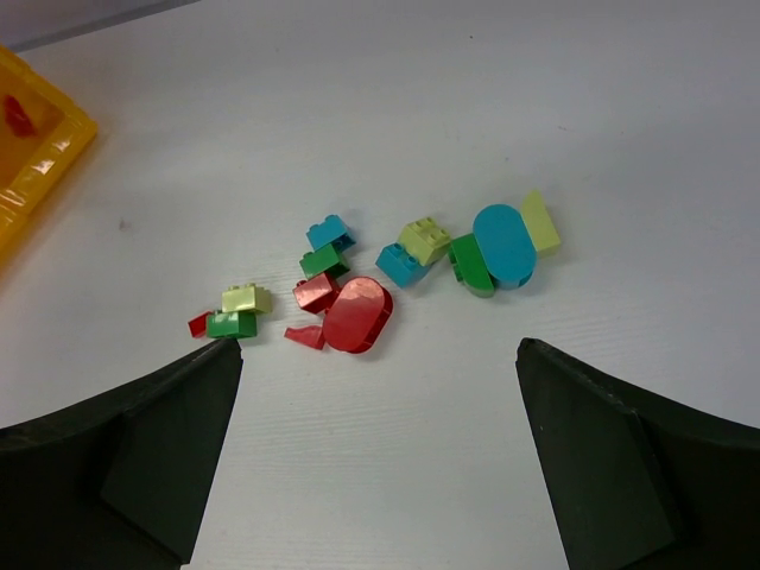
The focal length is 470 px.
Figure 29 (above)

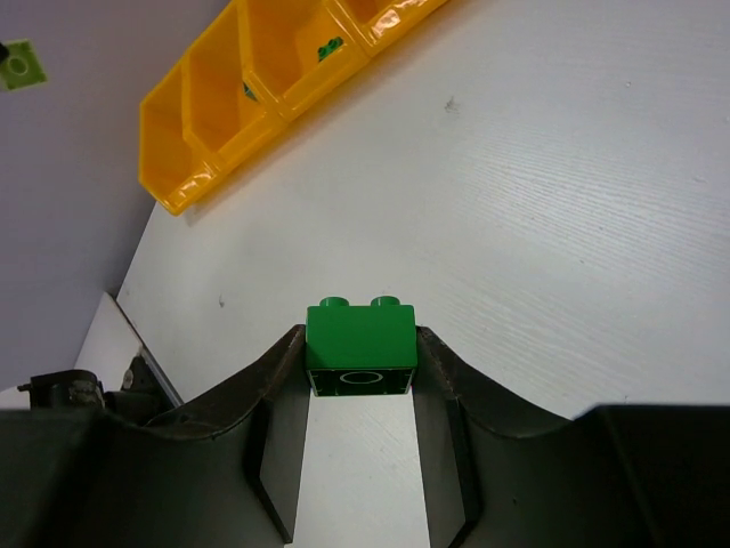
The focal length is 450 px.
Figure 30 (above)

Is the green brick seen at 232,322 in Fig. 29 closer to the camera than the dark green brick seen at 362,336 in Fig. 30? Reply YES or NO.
NO

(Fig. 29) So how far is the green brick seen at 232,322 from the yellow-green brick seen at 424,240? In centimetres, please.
17.5 centimetres

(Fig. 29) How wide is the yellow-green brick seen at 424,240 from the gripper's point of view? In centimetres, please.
3.7 centimetres

